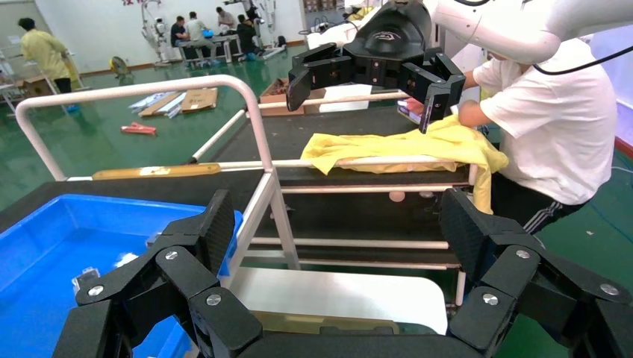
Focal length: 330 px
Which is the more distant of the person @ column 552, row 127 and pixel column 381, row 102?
pixel column 381, row 102
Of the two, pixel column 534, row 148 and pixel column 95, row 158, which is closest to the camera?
pixel column 534, row 148
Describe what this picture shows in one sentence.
Black robot grippers are in a workshop with a green floor, near a blue bin and a cart holding a yellow cloth, with a person in a white shirt beside it and other people in the background.
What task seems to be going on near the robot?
A yellow cloth or garment is being handled on a dark-topped cart, perhaps to fold or arrange it.
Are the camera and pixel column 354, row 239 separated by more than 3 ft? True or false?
true
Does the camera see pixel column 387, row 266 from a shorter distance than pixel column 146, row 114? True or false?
true
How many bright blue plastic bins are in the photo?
One
